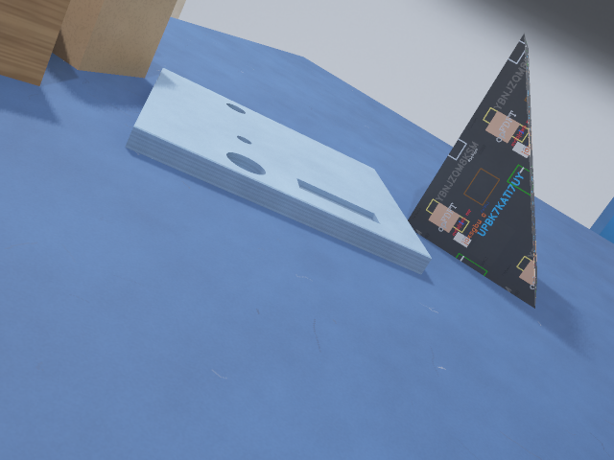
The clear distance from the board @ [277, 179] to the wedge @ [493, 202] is 0.012 m.
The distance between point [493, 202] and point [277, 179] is 0.132 m.
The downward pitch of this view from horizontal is 19 degrees.
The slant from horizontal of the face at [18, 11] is 90 degrees.
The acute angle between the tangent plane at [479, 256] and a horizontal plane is 90 degrees.
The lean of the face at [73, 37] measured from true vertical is 0 degrees.
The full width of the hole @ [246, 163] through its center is 0.020 m.
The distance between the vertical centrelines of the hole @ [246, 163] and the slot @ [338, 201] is 0.050 m.
